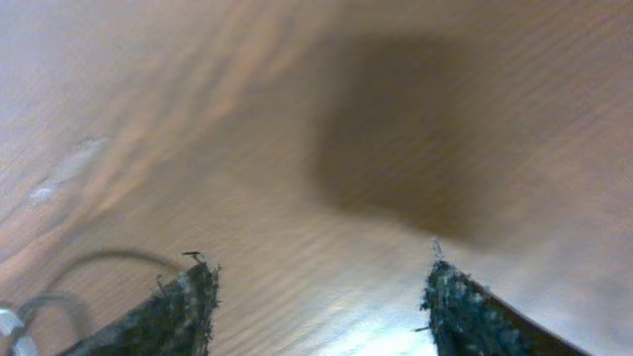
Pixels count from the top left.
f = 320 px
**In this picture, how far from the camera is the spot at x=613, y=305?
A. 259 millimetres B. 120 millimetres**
B

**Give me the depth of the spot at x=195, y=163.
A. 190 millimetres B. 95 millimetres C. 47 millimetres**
A

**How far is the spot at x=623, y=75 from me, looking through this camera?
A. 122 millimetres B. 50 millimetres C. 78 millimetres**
A

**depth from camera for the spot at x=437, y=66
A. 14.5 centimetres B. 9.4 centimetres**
A

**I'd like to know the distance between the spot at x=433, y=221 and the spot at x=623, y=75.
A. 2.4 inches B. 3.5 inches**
B

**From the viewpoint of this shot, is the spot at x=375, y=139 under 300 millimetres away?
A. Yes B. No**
A

